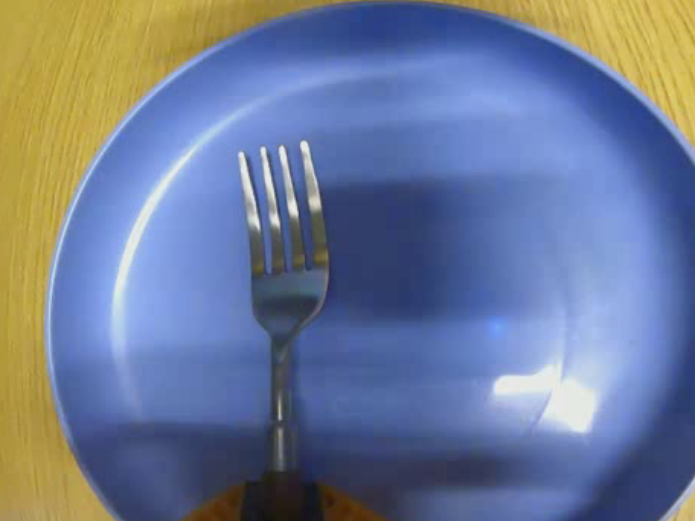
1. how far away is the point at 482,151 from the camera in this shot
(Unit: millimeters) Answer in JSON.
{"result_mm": 146}
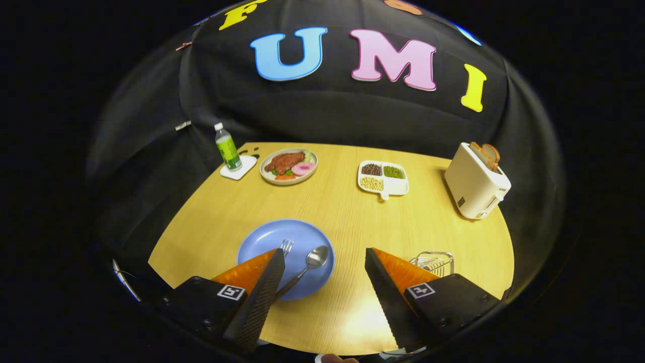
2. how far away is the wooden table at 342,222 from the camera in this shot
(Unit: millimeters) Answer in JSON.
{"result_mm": 388}
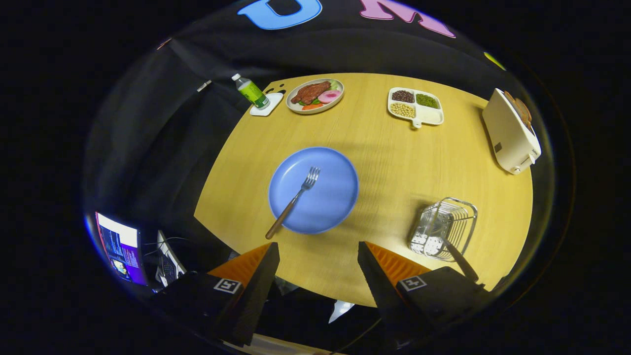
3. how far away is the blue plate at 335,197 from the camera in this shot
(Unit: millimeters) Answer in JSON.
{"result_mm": 333}
